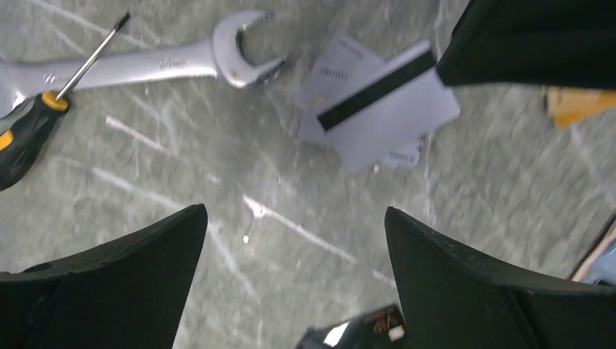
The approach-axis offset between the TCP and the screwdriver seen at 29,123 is 0.076 m.
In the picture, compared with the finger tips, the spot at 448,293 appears lower.
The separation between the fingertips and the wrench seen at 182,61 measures 0.131 m.
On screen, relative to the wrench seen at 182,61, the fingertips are lower.
